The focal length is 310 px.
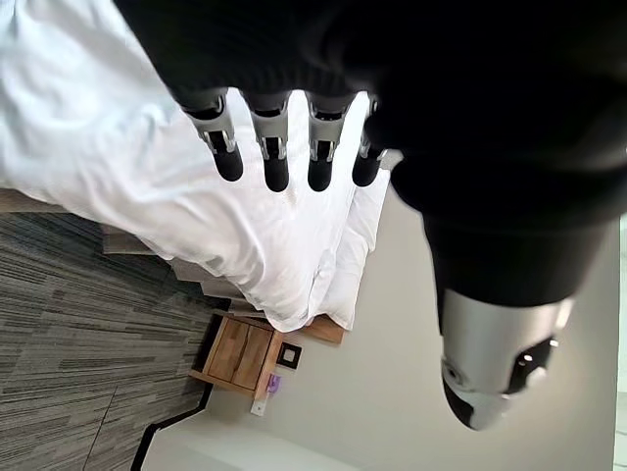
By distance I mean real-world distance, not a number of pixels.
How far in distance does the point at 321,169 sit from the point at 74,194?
29.7 cm

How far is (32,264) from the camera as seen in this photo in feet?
2.389

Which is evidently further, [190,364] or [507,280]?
[190,364]

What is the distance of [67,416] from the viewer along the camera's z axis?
91.4 cm

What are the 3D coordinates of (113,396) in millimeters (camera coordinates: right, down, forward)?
(-719, 499, 1074)

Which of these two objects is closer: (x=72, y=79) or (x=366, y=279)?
(x=72, y=79)

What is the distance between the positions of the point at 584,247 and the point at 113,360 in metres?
1.279

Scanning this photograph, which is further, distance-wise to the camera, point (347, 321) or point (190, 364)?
point (347, 321)

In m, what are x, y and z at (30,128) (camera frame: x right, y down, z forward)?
(-0.287, -0.125, 0.304)

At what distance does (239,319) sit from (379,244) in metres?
0.934

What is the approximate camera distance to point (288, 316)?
42.40 inches

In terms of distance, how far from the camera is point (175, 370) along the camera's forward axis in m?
1.405

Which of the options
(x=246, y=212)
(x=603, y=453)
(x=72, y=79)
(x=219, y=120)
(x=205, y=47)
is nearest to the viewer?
(x=205, y=47)

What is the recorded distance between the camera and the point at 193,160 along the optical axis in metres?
0.365

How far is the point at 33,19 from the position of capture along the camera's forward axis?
1.015ft

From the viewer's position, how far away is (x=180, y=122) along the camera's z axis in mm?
349

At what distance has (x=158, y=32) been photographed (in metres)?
0.071

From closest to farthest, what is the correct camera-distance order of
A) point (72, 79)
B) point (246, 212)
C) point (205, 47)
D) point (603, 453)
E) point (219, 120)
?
point (205, 47)
point (219, 120)
point (72, 79)
point (246, 212)
point (603, 453)

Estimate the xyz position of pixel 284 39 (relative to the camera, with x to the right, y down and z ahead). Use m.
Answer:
(-0.007, -0.046, 0.066)

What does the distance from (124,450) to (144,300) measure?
0.619 m

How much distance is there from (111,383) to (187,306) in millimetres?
401

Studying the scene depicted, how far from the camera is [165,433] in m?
1.320

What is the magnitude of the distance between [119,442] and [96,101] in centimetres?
131.0
